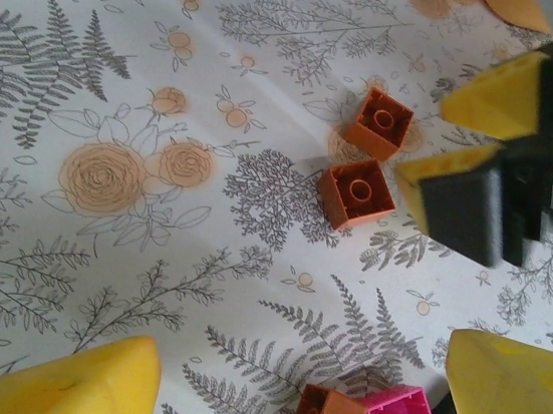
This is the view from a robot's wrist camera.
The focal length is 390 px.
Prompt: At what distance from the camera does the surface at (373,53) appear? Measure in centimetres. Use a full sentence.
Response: The surface at (373,53) has a depth from the camera of 28.1 centimetres.

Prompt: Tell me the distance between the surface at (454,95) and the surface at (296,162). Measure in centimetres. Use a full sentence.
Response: The segment joining the surface at (454,95) and the surface at (296,162) has a length of 11.0 centimetres.

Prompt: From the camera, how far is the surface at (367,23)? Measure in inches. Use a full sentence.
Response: Seen from the camera, the surface at (367,23) lies at a depth of 11.4 inches.

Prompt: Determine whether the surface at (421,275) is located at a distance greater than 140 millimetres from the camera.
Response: Yes.

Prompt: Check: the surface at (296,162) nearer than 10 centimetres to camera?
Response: No.

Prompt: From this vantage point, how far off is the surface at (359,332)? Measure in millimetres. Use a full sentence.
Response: The estimated depth of the surface at (359,332) from the camera is 209 millimetres.

